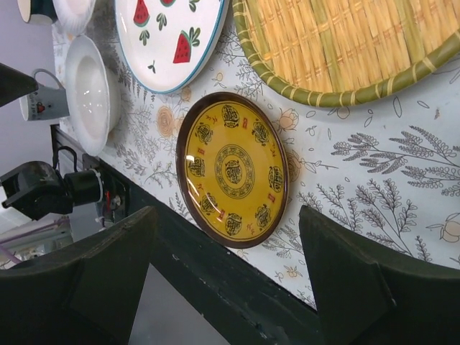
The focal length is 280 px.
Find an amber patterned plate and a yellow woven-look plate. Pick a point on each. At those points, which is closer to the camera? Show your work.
Amber patterned plate: at (232, 165), depth ≈ 28.2 cm
Yellow woven-look plate: at (325, 53), depth ≈ 18.8 cm
Comparison: 18.8 < 28.2
Closer to the camera: yellow woven-look plate
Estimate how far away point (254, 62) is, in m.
0.22
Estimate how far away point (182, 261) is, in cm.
38.7
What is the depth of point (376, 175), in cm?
19.1
